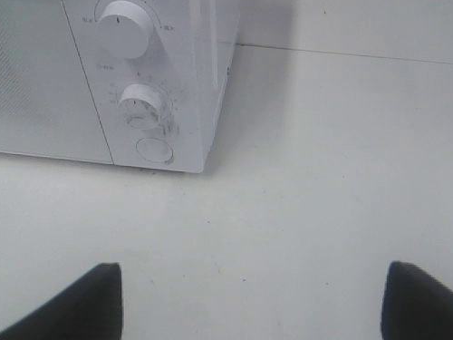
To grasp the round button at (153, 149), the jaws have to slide left.
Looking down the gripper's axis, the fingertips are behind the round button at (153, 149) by 0.318 m.
